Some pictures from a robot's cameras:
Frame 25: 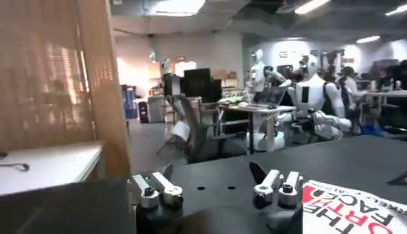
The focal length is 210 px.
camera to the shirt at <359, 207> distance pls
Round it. Roughly 37 centimeters
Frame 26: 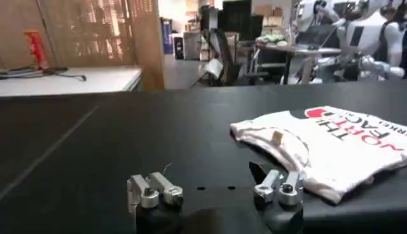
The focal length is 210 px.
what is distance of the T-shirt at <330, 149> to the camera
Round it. Roughly 34 centimeters
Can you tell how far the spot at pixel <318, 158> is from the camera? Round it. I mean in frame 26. Roughly 32 centimeters
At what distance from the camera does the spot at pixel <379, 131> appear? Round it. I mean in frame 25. Roughly 270 centimeters
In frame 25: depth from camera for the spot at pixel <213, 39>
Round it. Roughly 633 centimeters
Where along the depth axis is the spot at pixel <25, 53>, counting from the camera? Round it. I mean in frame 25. Roughly 117 centimeters
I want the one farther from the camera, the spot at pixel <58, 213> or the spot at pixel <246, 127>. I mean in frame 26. The spot at pixel <246, 127>
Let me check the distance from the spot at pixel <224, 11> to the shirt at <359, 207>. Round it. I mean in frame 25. Roughly 638 centimeters
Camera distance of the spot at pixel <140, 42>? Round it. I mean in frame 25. Roughly 630 centimeters
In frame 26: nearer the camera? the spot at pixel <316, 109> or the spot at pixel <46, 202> The spot at pixel <46, 202>
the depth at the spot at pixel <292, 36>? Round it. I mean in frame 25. Roughly 611 centimeters
